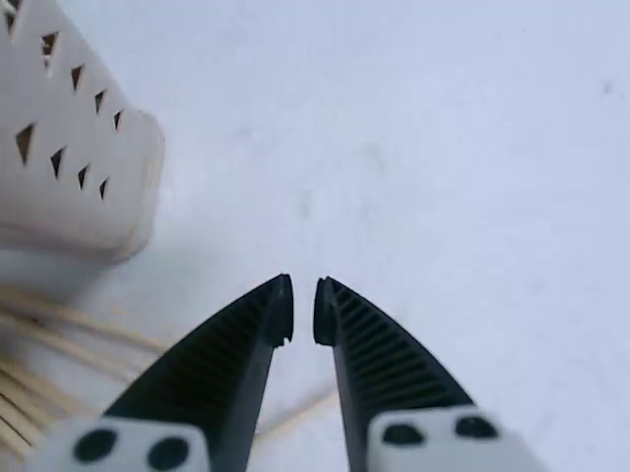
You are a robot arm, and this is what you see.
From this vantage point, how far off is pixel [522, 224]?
217 millimeters.

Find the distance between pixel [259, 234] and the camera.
212 millimeters.

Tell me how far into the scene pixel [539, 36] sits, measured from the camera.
234 millimeters.

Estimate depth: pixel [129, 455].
71 millimeters.

